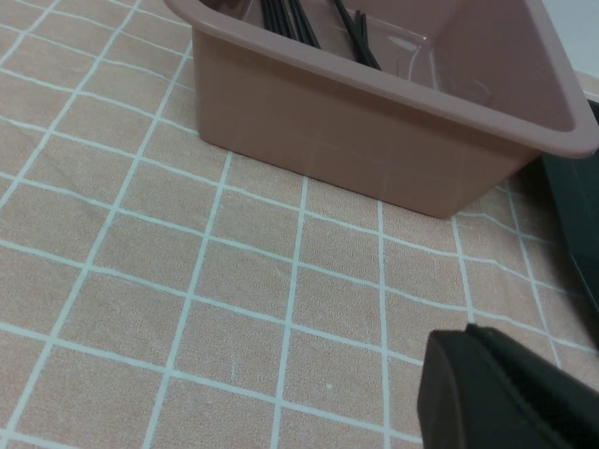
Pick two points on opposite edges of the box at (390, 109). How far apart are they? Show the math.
True span ~ 21.1 cm
Opposite edges: (195, 109), (590, 109)
Span in the image = 590 - 195 = 395 px
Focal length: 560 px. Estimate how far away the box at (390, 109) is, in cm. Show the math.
Distance = focal length * true span / span in the image = 560 * 21.1 / 395 = 29.9 cm
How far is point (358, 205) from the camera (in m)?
0.334
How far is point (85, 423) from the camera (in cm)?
20.9
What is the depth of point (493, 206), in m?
0.372
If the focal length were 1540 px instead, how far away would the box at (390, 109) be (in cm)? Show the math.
Distance = focal length * true span / span in the image = 1540 * 21.1 / 395 = 82.3 cm
